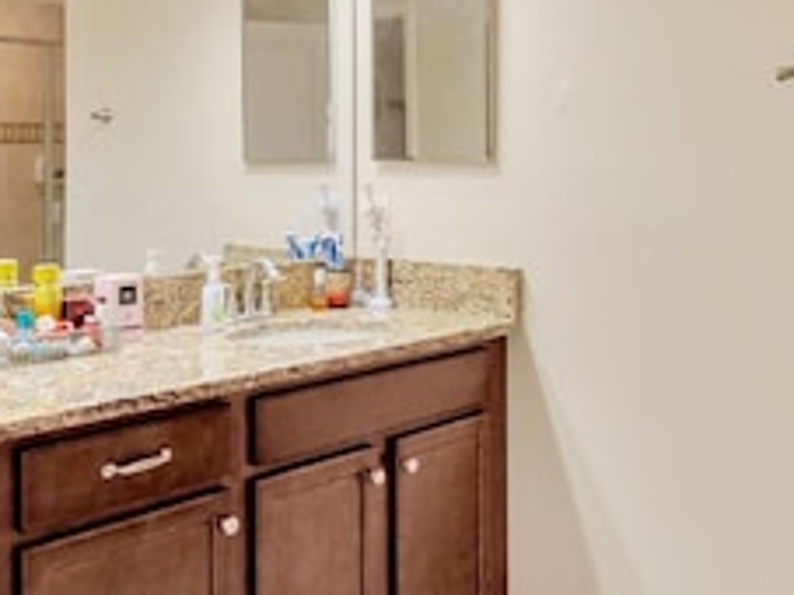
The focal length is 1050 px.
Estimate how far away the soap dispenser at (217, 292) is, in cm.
249.8
